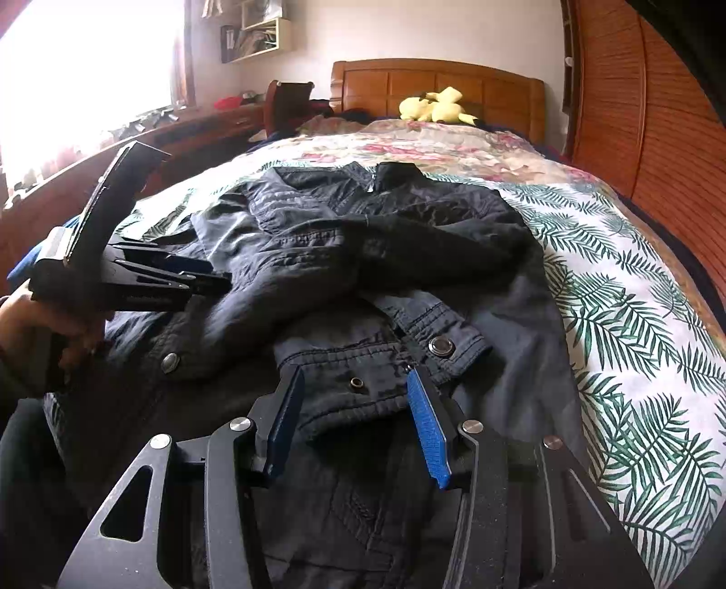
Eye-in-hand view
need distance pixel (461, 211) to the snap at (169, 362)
Approximately 35.7 cm.
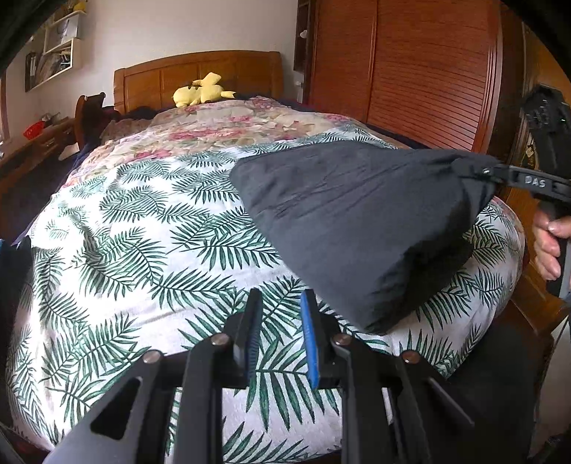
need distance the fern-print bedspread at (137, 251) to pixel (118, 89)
Approximately 187.2 cm.
